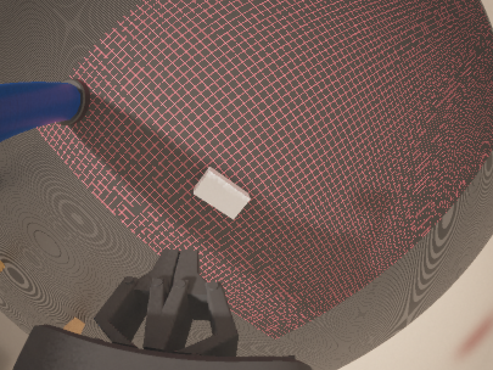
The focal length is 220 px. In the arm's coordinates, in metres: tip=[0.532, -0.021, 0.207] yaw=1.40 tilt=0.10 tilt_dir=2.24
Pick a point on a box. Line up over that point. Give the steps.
Box: at (220, 192)
Going straight down, the gripper lands at: (202, 161)
Error right in the picture ≈ 0.031 m
Error up in the picture ≈ -0.048 m
Picture right, in the arm's axes = (cos(yaw), sin(yaw)) = (cos(1.40), sin(1.40)) = (0.170, 0.985)
Picture up, in the arm's axes = (-sin(yaw), cos(yaw)) = (-0.985, 0.170)
Move = error right · picture right + error up · picture up = 0.031 · (0.170, 0.985) + (-0.048) · (-0.985, 0.170) = (0.053, 0.022) m
Goal = tip + move = (0.532, -0.021) + (0.053, 0.022) = (0.585, 0.001) m
Length of the move = √(0.053² + 0.022²) = 0.057 m
Already lined up (within 0.02 m)? 0.057 ≥ 0.02, so no
